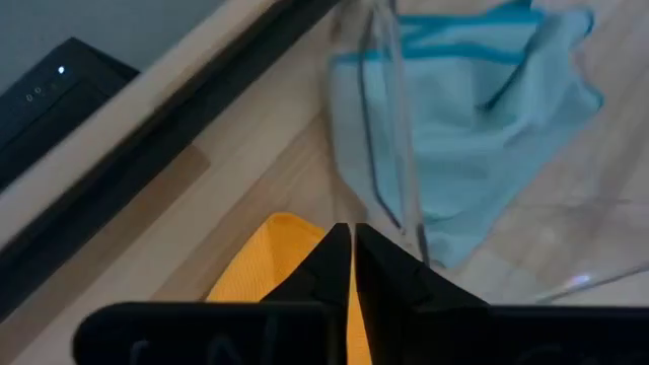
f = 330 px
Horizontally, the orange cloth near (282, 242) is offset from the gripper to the left.
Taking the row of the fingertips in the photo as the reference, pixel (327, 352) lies below it.
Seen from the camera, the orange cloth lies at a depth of 0.18 m.
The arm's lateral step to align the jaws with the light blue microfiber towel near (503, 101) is 0.11 m to the right.
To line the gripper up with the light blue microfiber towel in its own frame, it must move 0.03 m up.
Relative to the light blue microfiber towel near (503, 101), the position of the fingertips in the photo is lower.
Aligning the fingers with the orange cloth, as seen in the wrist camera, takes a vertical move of 0.04 m down.
